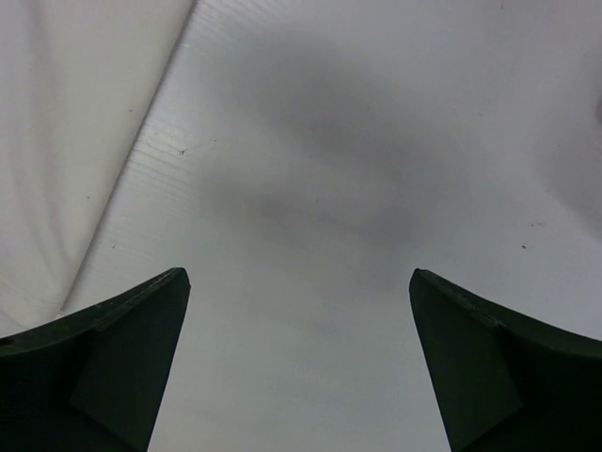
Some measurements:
Input: closer one? the point at (236, 422) / the point at (339, 268)
Options: the point at (339, 268) | the point at (236, 422)
Output: the point at (339, 268)
Input: how far away is the point at (126, 434) from the camera in this shot
Options: 5 cm | 10 cm
Output: 10 cm
Input: Looking at this photo, what's the depth of the point at (417, 127)?
Options: 20 cm | 11 cm | 35 cm
Output: 20 cm
Input: Which one's nearer, the point at (126, 382) or the point at (500, 191)?
Options: the point at (126, 382) | the point at (500, 191)
Output: the point at (126, 382)
